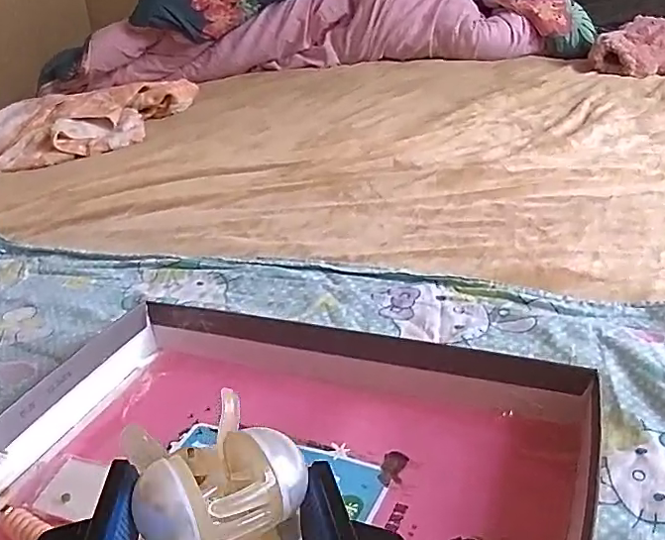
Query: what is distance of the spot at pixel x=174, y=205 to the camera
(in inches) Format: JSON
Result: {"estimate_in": 26.8}
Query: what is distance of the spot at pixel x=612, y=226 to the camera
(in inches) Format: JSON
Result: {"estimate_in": 21.8}
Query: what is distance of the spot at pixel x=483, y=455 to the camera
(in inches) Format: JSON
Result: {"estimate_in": 12.1}
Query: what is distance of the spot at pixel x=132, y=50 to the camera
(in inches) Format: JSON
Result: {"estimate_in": 55.2}
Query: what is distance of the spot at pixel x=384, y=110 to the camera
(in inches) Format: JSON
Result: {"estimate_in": 39.4}
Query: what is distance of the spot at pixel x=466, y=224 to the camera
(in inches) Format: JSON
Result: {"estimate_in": 22.6}
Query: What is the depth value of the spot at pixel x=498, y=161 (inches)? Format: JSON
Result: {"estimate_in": 28.6}
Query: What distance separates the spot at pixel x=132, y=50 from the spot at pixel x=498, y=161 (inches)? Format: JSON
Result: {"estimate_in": 41.5}
